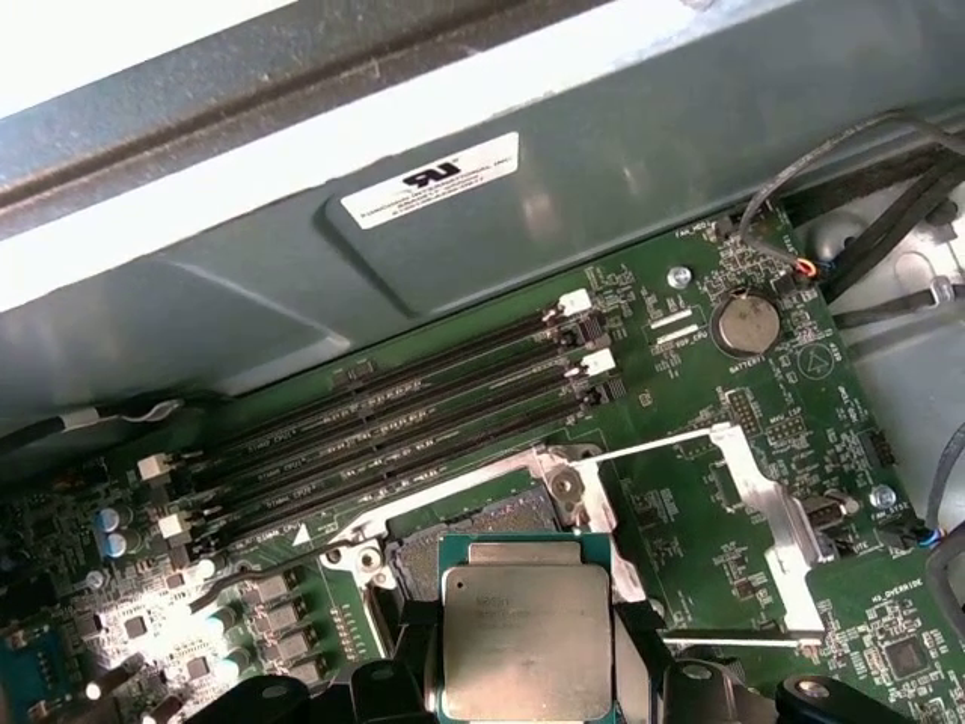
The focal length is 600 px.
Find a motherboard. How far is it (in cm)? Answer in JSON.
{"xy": [661, 398], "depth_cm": 20.4}
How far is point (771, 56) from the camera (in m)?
0.101
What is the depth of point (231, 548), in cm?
20.6
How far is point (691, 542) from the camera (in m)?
0.201
